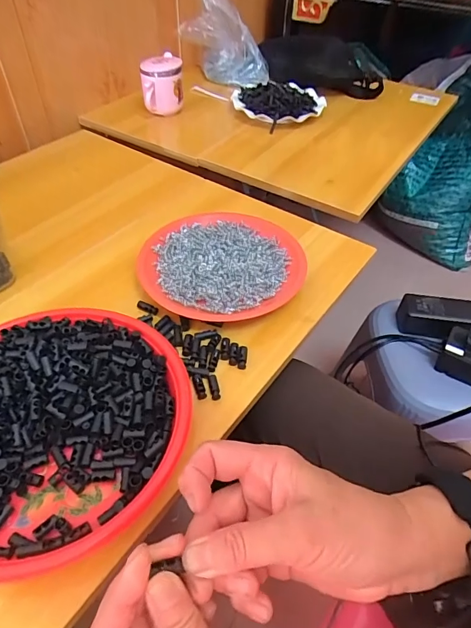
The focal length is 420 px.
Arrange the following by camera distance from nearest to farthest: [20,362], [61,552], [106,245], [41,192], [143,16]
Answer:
[61,552]
[20,362]
[106,245]
[41,192]
[143,16]

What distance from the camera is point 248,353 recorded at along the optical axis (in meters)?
0.431

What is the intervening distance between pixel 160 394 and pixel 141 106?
2.375 feet

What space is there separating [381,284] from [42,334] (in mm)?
1163

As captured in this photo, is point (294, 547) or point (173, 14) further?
point (173, 14)

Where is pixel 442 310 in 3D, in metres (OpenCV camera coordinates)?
(0.345, -0.005, 0.698)

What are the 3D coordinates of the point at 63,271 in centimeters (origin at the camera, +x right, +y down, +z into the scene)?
(-21.5, -5.3, 52.1)

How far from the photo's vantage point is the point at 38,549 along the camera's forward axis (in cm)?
28.9

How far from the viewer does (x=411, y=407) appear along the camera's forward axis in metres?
0.640

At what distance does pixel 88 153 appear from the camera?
28.04 inches

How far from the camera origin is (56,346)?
387 mm

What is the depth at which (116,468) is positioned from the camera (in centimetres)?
33.8

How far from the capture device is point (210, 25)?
925 mm

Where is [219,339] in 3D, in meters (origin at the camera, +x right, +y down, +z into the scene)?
(-0.016, 0.027, 0.434)

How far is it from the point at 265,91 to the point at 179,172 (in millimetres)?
304

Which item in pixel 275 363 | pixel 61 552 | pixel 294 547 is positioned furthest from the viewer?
pixel 275 363

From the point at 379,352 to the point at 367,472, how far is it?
336mm

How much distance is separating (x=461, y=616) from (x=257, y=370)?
241 millimetres

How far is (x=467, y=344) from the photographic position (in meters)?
0.650

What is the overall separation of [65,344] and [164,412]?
113 mm

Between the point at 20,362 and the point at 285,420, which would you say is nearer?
the point at 20,362

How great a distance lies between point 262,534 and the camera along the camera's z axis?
0.209m

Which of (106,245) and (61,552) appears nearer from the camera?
(61,552)
